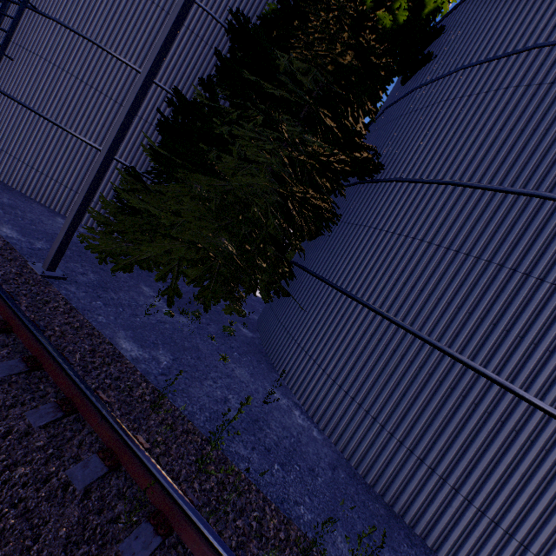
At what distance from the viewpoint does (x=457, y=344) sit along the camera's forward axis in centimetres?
486

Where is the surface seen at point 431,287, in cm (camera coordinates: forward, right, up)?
(543, 299, -18)

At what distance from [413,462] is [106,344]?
18.2 ft

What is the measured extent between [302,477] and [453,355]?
322 centimetres

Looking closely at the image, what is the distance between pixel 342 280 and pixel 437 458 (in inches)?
156

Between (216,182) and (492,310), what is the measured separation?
6.86m

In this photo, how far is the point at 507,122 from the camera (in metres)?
5.49

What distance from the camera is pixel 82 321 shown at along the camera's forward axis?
4.77m

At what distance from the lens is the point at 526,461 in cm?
405

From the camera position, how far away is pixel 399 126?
26.3 ft

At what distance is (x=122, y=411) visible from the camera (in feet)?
11.0

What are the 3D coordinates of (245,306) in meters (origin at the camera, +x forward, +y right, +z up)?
(12.57, -1.47, -1.28)

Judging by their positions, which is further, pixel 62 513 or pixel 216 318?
pixel 216 318

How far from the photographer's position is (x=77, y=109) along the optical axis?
9.91 meters

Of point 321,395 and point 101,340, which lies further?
point 321,395

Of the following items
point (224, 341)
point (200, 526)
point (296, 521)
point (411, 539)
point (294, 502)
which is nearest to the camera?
point (200, 526)

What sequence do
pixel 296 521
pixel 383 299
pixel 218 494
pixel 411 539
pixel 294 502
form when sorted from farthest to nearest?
1. pixel 383 299
2. pixel 411 539
3. pixel 294 502
4. pixel 296 521
5. pixel 218 494

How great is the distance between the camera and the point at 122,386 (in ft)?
12.5

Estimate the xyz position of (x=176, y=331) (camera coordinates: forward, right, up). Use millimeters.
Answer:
(6547, -2383, -1258)

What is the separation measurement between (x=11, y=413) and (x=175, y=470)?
1.67 meters

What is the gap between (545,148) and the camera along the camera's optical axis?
4.93 m

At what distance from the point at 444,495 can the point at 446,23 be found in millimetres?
12352

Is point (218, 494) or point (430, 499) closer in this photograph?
point (218, 494)
